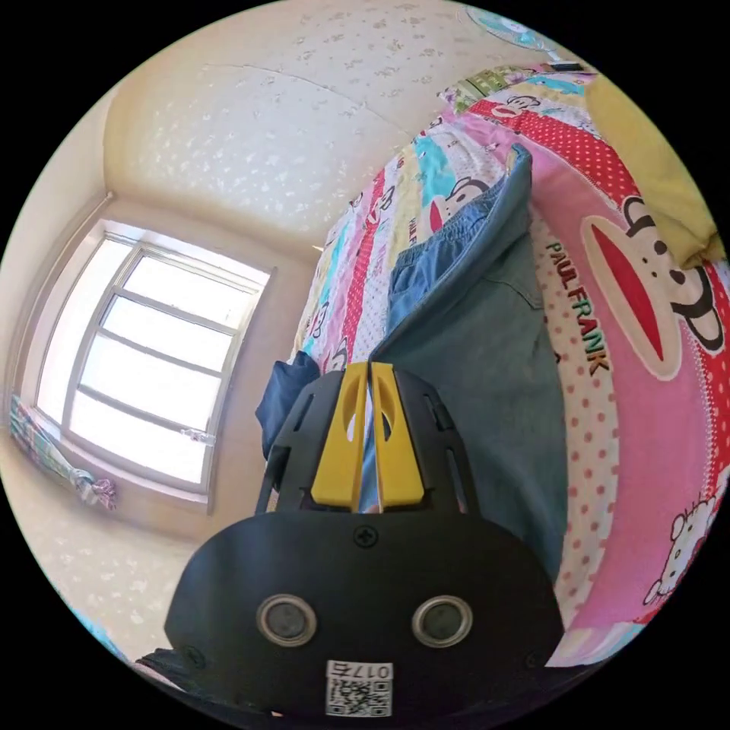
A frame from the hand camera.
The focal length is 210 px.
Input: depth of pixel <416, 204>
Output: Looks like 49.2 centimeters.
Input: Give the depth of pixel <431, 276> relative to the camera.
Output: Pixel <431, 276> sits about 32.1 centimeters away.
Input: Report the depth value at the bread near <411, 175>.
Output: This photo doesn't show any bread.
